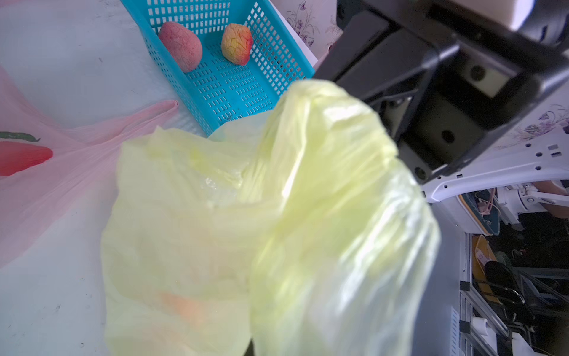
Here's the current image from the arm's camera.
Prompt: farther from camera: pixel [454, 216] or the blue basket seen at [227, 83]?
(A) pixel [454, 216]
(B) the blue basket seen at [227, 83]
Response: (A)

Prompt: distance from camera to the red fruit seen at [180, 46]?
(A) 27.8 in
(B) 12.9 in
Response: (B)

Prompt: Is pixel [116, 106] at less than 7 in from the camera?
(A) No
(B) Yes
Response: (A)

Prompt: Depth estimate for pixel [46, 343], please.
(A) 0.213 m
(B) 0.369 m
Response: (A)

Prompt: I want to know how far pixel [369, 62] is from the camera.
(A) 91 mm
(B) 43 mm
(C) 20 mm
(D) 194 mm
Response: (A)

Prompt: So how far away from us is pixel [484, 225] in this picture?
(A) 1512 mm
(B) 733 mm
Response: (B)

